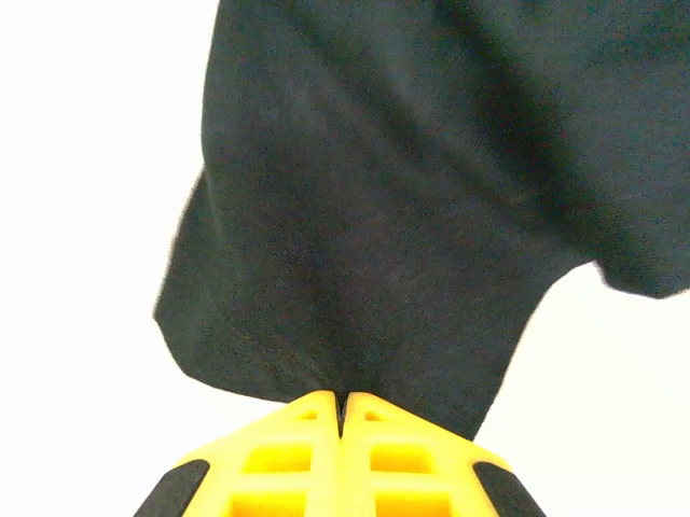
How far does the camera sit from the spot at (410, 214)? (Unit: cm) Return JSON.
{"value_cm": 12}
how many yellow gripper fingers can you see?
two yellow fingers
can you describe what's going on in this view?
a yellow two-fingered gripper is at the bottom of the view, with its tips together at the edge of a dark piece of cloth. the cloth has some soft folds and stretches up to the top of the picture. behind it is a bright, nearly white background.
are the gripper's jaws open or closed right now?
the jaws are closed, with their tips together.
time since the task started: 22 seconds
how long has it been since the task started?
22 seconds
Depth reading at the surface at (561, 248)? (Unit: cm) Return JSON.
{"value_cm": 12}
